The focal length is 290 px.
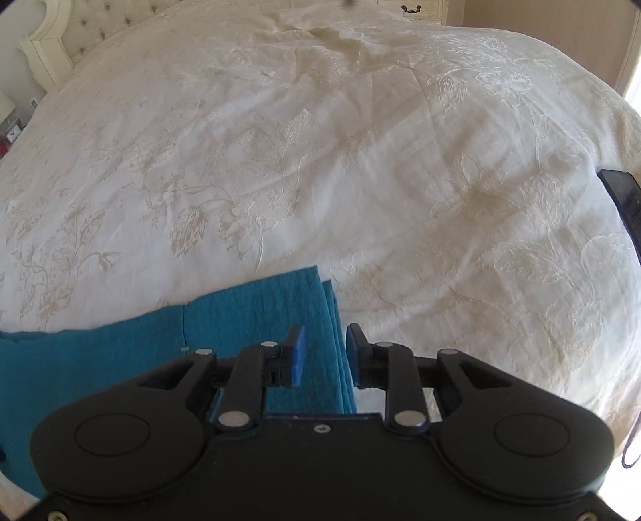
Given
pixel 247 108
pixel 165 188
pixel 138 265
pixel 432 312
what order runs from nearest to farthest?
1. pixel 432 312
2. pixel 138 265
3. pixel 165 188
4. pixel 247 108

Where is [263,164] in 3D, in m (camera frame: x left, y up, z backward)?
(0.074, 0.119, -0.345)

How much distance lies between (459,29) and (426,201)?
367 millimetres

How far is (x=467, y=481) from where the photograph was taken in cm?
3.8

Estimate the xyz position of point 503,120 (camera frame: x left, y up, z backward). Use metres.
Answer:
(-0.185, 0.147, -0.247)

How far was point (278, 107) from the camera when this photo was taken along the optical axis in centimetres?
39.8

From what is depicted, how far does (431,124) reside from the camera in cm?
27.7

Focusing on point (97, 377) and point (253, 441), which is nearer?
point (253, 441)

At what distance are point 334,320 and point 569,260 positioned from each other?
200mm

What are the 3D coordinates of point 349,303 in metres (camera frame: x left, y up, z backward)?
(-0.020, -0.034, -0.245)

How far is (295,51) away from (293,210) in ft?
1.366

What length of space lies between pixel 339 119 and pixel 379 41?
224 mm

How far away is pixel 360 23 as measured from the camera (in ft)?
1.760

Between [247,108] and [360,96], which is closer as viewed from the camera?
[360,96]

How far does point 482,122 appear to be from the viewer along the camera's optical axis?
25.4 cm

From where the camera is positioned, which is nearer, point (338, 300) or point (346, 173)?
point (338, 300)

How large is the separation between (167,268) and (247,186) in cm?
13.2

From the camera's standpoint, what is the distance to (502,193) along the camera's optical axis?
231 mm

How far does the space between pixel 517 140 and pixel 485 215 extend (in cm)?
9.9

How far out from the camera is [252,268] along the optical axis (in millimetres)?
286

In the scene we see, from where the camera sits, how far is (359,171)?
299mm

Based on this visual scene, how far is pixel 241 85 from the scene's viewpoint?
46.6cm

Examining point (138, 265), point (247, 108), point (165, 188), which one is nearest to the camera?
point (138, 265)
